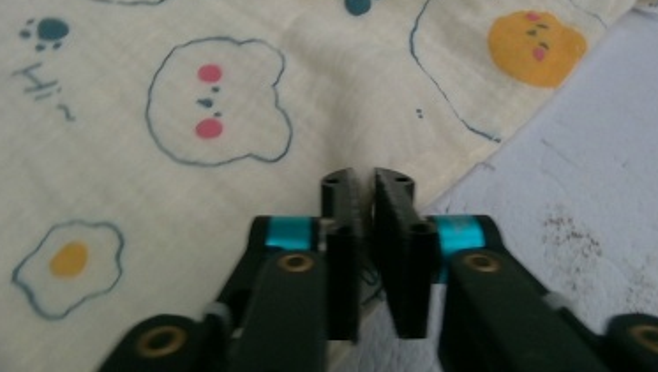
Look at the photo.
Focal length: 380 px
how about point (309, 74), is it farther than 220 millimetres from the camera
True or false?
false
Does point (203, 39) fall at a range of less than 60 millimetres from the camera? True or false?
false
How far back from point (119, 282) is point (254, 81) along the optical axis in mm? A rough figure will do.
21 millimetres
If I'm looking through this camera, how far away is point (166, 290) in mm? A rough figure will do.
104 millimetres
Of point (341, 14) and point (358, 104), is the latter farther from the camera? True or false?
false
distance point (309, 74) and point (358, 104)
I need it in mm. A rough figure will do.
23 millimetres
